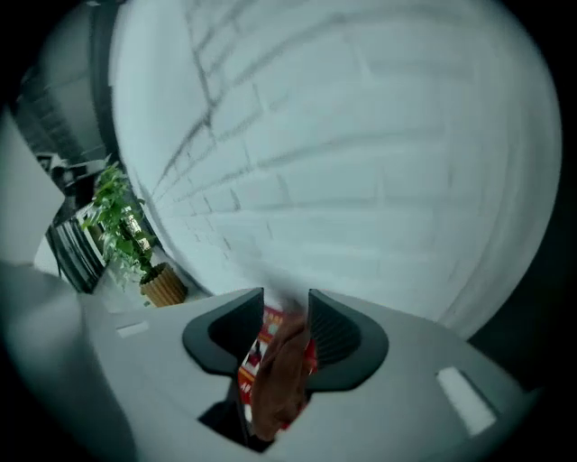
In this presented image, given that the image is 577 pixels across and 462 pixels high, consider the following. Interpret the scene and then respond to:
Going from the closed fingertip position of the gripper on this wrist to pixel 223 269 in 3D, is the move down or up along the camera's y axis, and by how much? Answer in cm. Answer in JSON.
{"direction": "down", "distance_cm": 11.0}

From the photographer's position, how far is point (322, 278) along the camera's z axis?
248 millimetres

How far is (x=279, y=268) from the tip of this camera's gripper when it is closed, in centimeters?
19.9

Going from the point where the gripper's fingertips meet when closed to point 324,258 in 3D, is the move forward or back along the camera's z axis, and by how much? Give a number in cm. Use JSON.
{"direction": "forward", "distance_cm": 11.7}

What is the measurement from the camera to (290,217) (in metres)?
0.218

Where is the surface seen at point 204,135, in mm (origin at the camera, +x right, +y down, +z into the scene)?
(-163, -181, 208)

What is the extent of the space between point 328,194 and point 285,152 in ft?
0.262

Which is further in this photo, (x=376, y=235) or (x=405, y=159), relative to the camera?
(x=376, y=235)

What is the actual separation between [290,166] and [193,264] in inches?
39.89

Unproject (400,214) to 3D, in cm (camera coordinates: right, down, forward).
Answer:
(13.4, -1.8, 13.6)

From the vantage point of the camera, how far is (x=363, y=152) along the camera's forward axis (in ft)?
0.410

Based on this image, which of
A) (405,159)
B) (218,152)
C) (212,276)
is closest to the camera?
(405,159)

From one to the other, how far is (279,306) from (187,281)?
157.4 centimetres

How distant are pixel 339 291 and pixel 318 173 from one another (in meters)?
0.214

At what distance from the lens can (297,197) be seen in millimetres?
194

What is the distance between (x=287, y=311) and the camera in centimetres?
41.2

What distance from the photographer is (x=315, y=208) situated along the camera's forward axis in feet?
0.624

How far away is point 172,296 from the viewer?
41.30 inches

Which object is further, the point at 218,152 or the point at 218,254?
the point at 218,254

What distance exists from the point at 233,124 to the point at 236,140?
27mm

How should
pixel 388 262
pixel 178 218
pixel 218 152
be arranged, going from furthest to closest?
pixel 178 218 > pixel 218 152 > pixel 388 262

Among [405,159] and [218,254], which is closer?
[405,159]

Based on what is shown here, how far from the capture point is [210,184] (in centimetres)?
27.5

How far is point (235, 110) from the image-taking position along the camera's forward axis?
0.157 m

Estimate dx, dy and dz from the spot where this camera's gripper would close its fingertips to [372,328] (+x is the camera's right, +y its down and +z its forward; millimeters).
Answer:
(45, -8, -58)

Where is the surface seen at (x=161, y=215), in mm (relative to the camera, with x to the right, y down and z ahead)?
(-851, -95, 720)

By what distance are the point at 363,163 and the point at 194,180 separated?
0.371 m
